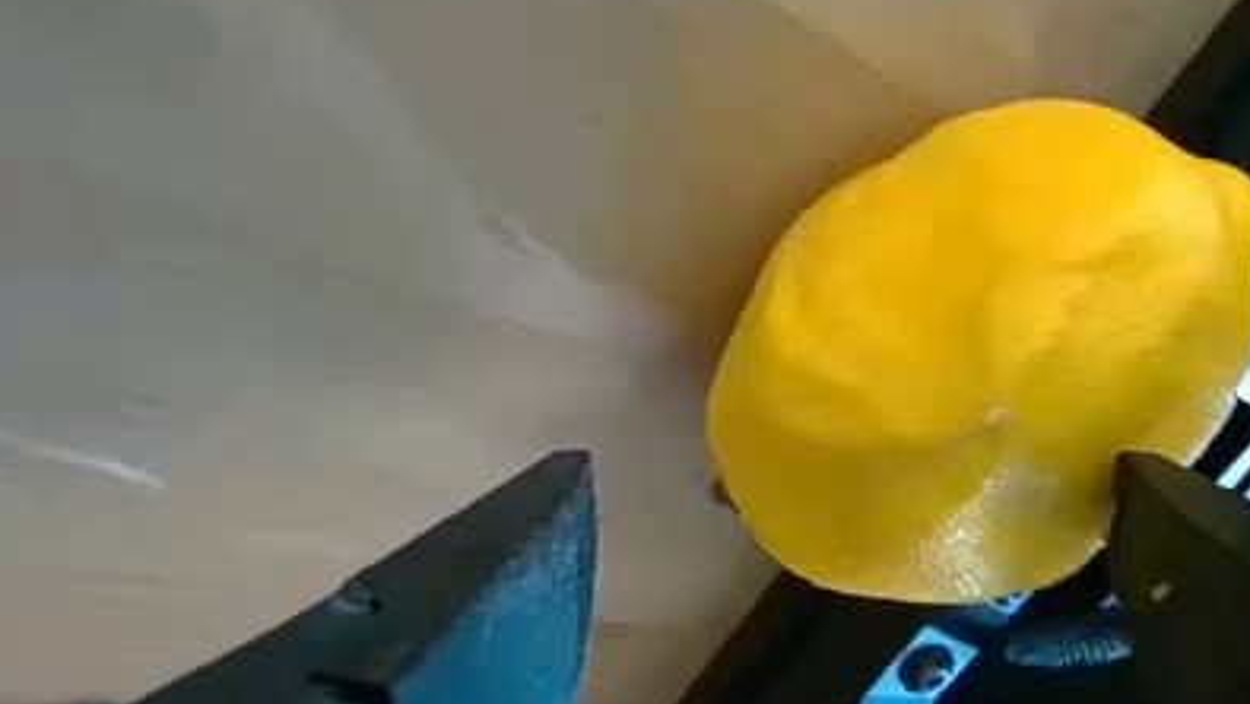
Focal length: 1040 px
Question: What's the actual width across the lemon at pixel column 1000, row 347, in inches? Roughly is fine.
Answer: 2 in wide.

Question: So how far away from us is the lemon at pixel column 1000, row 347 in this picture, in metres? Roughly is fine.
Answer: Looks like 0.10 m.

